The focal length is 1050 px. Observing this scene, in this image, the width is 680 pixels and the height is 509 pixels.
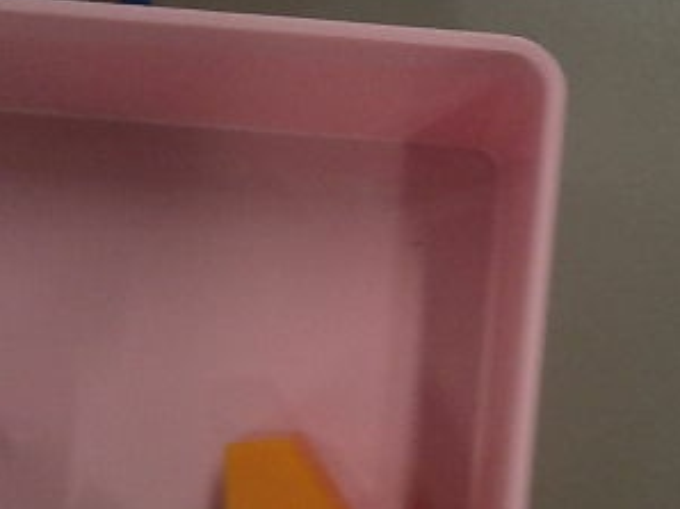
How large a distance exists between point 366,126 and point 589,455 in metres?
0.132

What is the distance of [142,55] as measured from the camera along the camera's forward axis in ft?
0.985

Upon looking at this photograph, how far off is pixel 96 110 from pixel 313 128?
0.073m

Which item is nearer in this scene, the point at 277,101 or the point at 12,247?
the point at 277,101

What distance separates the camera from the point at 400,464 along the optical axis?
354 millimetres

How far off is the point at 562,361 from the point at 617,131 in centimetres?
8.2

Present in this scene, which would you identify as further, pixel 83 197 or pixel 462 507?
pixel 83 197

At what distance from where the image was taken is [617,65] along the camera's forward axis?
359mm

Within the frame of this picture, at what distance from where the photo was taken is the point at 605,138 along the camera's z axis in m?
0.357

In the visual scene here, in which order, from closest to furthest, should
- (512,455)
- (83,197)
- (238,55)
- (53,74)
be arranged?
(512,455), (238,55), (53,74), (83,197)

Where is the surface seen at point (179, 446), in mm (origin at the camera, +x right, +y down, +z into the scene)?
(-52, 63, 362)

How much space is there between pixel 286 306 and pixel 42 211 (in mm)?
90

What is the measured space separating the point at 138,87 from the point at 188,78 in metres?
0.025

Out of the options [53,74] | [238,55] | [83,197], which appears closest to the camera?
[238,55]

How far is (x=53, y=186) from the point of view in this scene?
374mm

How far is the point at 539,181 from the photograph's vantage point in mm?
255

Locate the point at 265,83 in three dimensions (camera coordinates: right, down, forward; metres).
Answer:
(-0.022, -0.050, 0.312)

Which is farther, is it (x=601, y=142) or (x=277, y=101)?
(x=601, y=142)

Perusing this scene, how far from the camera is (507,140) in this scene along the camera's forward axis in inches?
12.95

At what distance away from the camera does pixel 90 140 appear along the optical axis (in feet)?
1.229

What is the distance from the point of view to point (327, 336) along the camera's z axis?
14.17 inches

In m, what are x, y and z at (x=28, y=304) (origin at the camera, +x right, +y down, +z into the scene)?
(-0.103, 0.016, 0.372)

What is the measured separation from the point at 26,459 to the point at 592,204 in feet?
0.676
